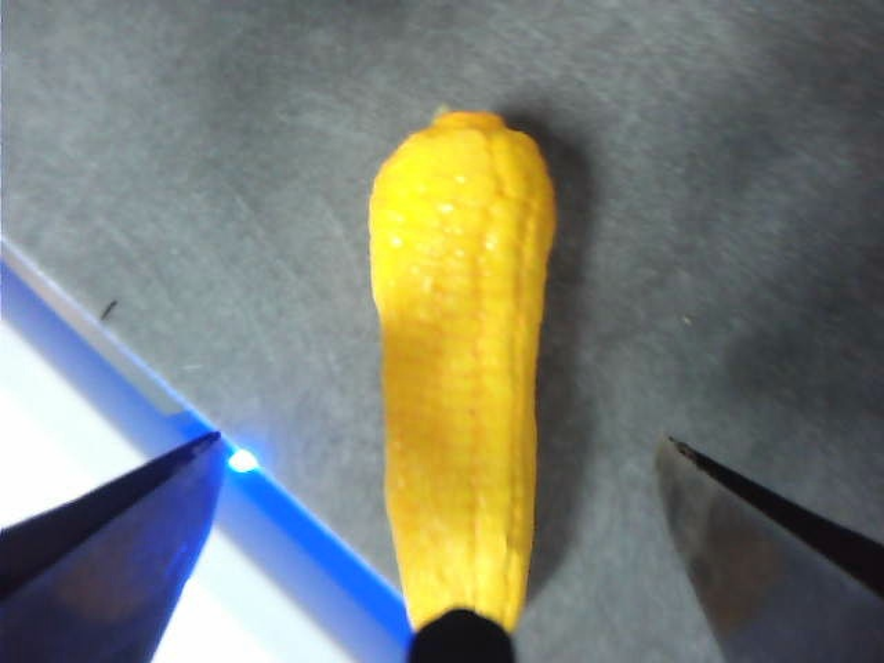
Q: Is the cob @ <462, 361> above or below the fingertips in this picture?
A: Above
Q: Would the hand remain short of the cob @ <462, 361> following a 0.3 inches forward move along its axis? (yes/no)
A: Yes
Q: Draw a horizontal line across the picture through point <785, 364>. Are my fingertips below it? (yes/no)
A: Yes
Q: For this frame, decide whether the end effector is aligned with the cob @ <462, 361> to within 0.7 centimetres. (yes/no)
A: No
